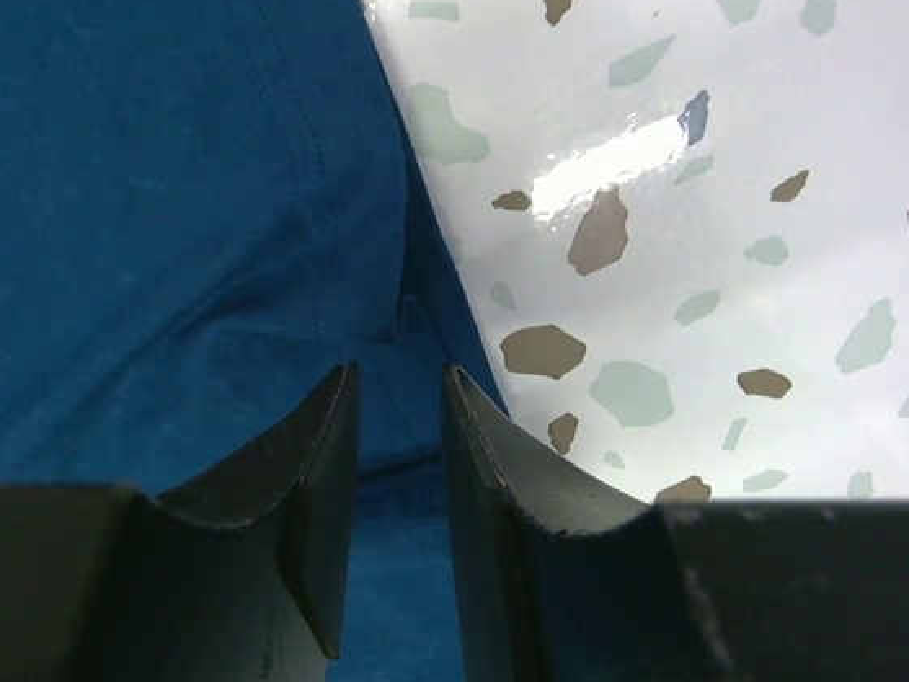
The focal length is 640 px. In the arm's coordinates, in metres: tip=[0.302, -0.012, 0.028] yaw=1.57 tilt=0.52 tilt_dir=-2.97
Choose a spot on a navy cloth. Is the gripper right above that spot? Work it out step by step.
Navy cloth: at (149, 208)
Going straight down, the gripper lands at: (405, 345)
Gap right in the picture ≈ -0.062 m
Gap up in the picture ≈ 0.036 m
Picture right, in the arm's axes = (cos(yaw), sin(yaw)) = (cos(1.57), sin(1.57)) = (0.001, 1.000)
Picture up, in the arm's axes = (-sin(yaw), cos(yaw)) = (-1.000, 0.001)
Move = gap right × picture right + gap up × picture up = -0.062 × (0.001, 1.000) + 0.036 × (-1.000, 0.001) = (-0.036, -0.062) m
Target = tip + move = (0.302, -0.012) + (-0.036, -0.062) = (0.266, -0.074) m
Length of the move = √((-0.036)² + (-0.062)²) = 0.072 m
Lined up (within 0.02 m)? 0.072 ≥ 0.02, so no
